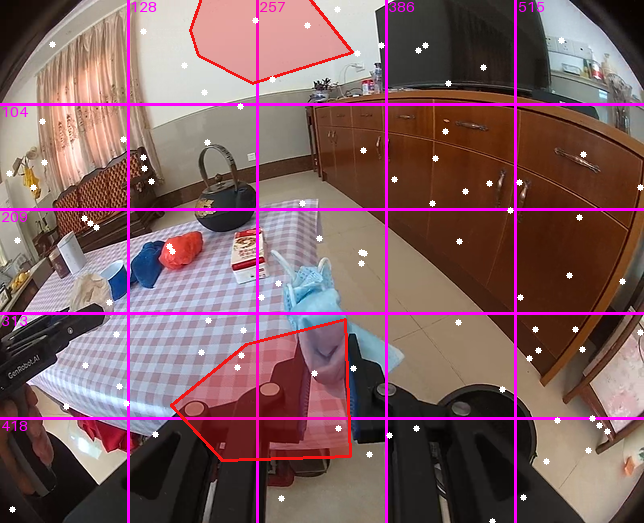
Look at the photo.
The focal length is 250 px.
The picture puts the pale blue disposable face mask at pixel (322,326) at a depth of 96 mm.
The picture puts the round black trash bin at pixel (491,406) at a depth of 372 mm.
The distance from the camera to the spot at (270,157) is 2467 mm.
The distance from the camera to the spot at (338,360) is 101 mm.
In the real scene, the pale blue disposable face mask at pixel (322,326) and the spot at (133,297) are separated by 443 mm, point to point.
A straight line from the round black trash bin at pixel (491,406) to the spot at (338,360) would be 492 mm long.
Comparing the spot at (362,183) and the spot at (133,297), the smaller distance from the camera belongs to the spot at (133,297).
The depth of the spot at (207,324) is 290 mm.
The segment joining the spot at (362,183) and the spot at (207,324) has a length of 1448 mm.
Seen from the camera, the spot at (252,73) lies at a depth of 1837 mm.
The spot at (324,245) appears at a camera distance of 1298 mm.
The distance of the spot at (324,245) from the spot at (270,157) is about 1752 mm.
